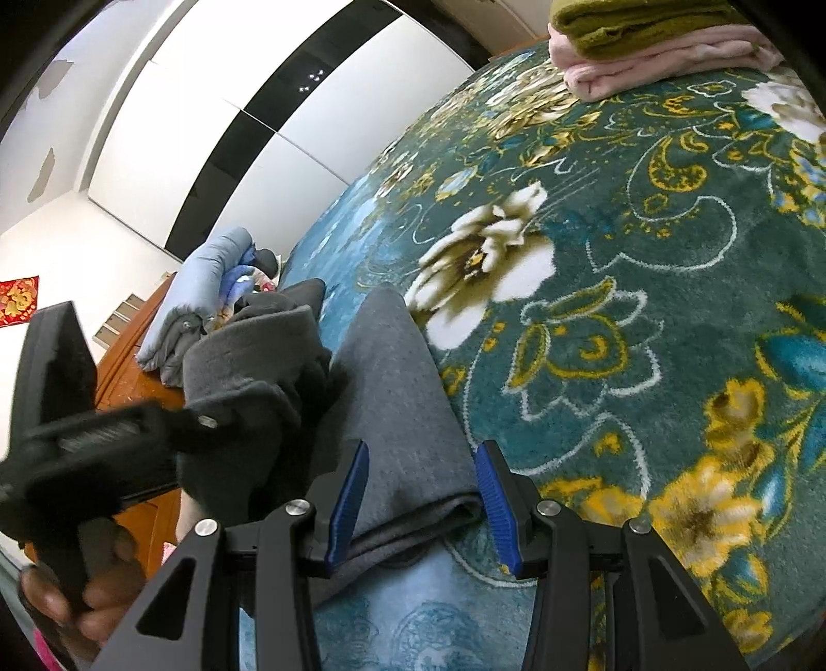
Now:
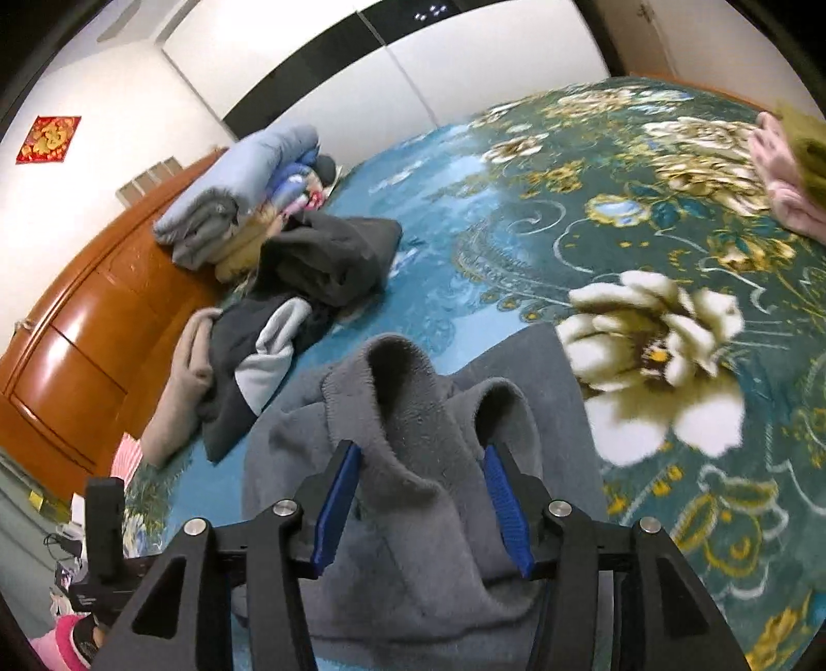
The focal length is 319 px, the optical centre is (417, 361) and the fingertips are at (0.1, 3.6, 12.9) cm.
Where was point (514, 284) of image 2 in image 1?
[388, 278]
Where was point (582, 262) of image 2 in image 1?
[429, 235]
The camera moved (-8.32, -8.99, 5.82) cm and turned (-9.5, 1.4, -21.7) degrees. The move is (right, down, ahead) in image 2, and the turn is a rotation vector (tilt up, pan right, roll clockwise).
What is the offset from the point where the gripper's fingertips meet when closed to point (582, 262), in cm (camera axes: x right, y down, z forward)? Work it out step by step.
In image 1: (429, 235)
Lens distortion: too large to triangulate
Estimated depth ≈ 25.0 cm
Right of the camera ≈ 15.0 cm
Down from the camera ≈ -9.0 cm
Offset = (right, down, depth) − fingertips = (15.0, -9.0, 25.0) − (0.1, 3.6, 12.9) = (14.9, -12.6, 12.1) cm
Between the fingers? no
